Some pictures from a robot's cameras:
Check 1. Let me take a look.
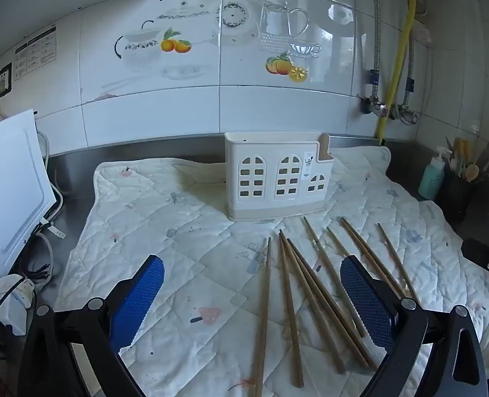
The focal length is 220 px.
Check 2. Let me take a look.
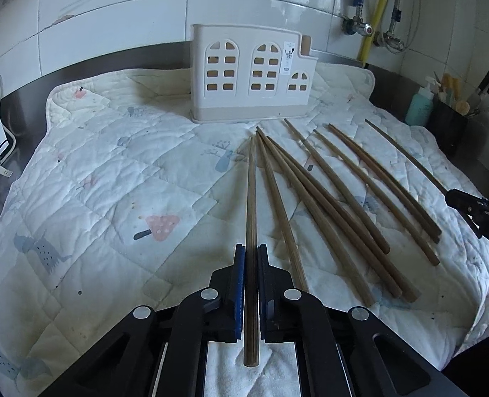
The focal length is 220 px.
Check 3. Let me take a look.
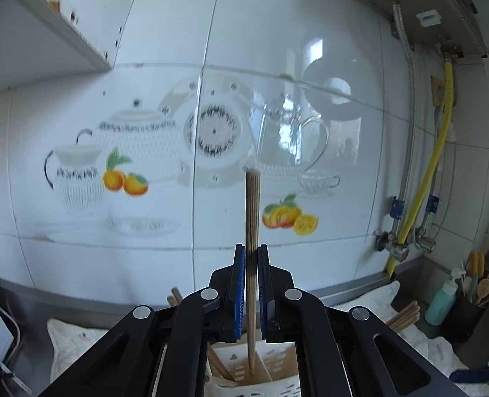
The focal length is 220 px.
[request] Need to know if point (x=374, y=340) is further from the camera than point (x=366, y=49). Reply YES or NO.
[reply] NO
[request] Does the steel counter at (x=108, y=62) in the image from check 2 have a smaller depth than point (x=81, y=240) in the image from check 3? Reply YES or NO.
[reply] NO
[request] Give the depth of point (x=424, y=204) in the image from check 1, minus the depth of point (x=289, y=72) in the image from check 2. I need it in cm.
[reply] 12.5 centimeters
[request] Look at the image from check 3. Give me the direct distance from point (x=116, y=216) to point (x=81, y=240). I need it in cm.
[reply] 7.8 centimeters
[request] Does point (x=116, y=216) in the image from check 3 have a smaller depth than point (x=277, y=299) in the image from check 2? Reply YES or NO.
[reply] NO
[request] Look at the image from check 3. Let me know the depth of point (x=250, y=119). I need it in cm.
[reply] 27.8 centimeters
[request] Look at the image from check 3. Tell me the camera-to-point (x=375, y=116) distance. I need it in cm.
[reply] 33.0 centimeters
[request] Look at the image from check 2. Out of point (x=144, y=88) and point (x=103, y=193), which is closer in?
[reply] point (x=103, y=193)
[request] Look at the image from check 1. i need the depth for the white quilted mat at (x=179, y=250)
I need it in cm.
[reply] 31.5 centimeters
